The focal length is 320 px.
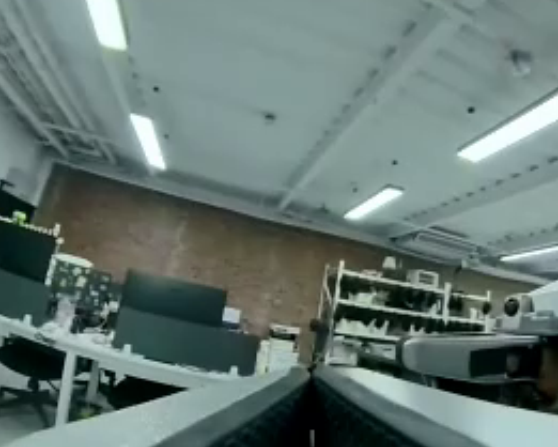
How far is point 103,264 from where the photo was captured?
421.4 cm

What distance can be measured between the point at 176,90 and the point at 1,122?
2556mm

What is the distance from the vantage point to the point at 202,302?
2.00m

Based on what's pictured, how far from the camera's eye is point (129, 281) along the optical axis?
1.89m

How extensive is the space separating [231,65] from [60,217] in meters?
3.45

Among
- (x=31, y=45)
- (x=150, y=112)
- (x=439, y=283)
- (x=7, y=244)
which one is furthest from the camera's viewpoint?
(x=439, y=283)

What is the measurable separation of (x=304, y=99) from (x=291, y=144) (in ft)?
2.86

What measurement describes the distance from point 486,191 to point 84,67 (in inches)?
182.26

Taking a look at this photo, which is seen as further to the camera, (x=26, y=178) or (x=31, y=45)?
(x=26, y=178)

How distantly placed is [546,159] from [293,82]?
2.59 metres

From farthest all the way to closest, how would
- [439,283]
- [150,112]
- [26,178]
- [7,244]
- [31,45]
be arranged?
[439,283]
[26,178]
[150,112]
[31,45]
[7,244]

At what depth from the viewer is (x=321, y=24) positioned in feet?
6.09

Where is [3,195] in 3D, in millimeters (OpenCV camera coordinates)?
(-3304, -294, 3234)

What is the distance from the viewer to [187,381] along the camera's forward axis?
1.68 m

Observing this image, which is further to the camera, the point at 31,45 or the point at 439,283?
the point at 439,283

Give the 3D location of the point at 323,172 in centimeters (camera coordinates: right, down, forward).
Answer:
(56.6, -64.9, 401.0)

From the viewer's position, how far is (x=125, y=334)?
172.8 centimetres

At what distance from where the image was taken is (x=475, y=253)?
4.68m

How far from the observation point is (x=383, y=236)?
4942 mm

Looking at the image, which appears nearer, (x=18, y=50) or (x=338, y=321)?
(x=18, y=50)

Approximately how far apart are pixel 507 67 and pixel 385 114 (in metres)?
1.31

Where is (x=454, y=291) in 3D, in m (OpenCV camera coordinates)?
(2.662, 1.074, 4.507)

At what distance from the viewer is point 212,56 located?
92.79 inches
